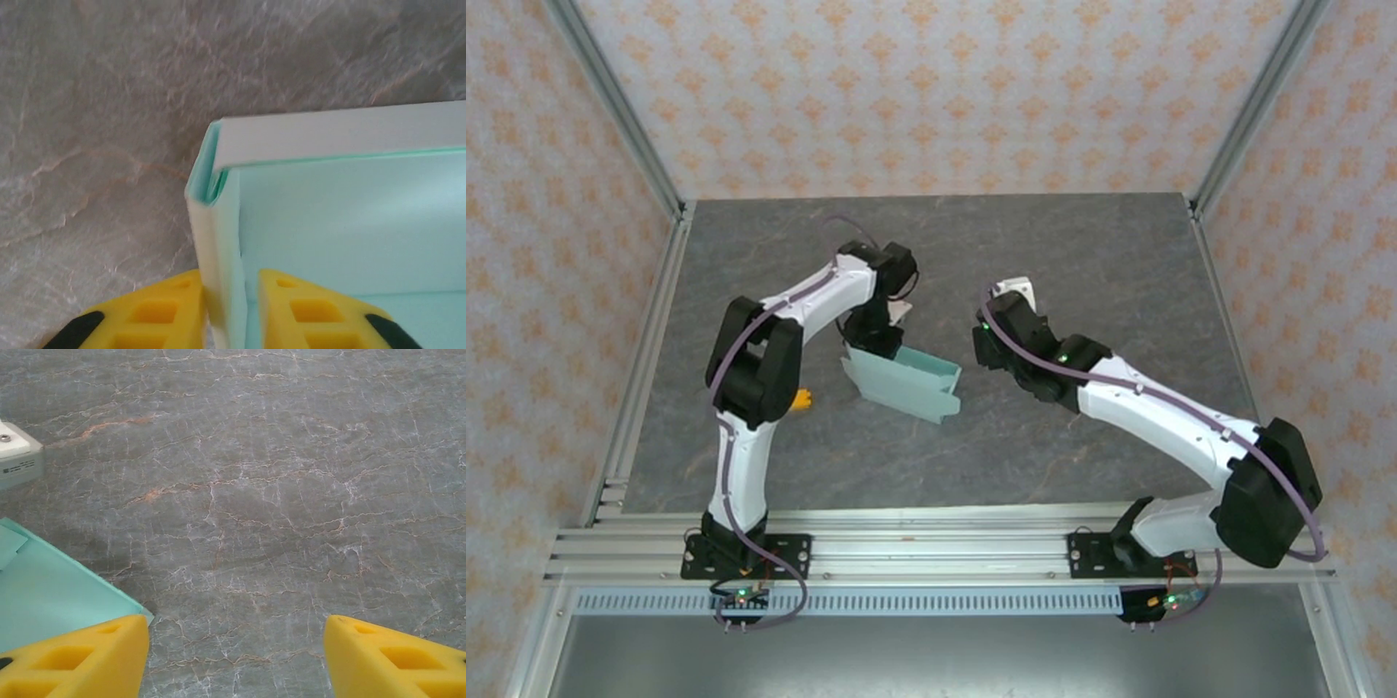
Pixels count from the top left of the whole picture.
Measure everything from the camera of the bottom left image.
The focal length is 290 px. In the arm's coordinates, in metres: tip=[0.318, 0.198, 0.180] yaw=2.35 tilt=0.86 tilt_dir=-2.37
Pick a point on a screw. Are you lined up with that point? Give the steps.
Screw: pixel (5, 438)
Spot straight below the gripper: (235, 636)
Error right in the picture ≈ -0.150 m
Error up in the picture ≈ 0.117 m
Picture right, in the arm's axes = (cos(yaw), sin(yaw)) = (cos(2.35), sin(2.35)) = (-0.703, 0.711)
Picture up, in the arm's axes = (-sin(yaw), cos(yaw)) = (-0.711, -0.703)
Move = error right · picture right + error up · picture up = -0.150 · (-0.703, 0.711) + 0.117 · (-0.711, -0.703) = (0.022, -0.189) m
Target = tip + move = (0.318, 0.198) + (0.022, -0.189) = (0.340, 0.009) m
Distance to move = √(0.022² + (-0.189)²) = 0.190 m
Lined up (within 0.02 m)? 0.190 ≥ 0.02, so no
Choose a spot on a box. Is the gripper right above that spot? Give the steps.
Box: pixel (51, 596)
Spot straight below the gripper: (235, 636)
Error right in the picture ≈ -0.162 m
Error up in the picture ≈ 0.032 m
Picture right, in the arm's axes = (cos(yaw), sin(yaw)) = (cos(2.35), sin(2.35)) = (-0.703, 0.711)
Picture up, in the arm's axes = (-sin(yaw), cos(yaw)) = (-0.711, -0.703)
Move = error right · picture right + error up · picture up = -0.162 · (-0.703, 0.711) + 0.032 · (-0.711, -0.703) = (0.091, -0.138) m
Target = tip + move = (0.318, 0.198) + (0.091, -0.138) = (0.409, 0.060) m
Distance to move = √(0.091² + (-0.138)²) = 0.165 m
Lined up (within 0.02 m)? 0.165 ≥ 0.02, so no
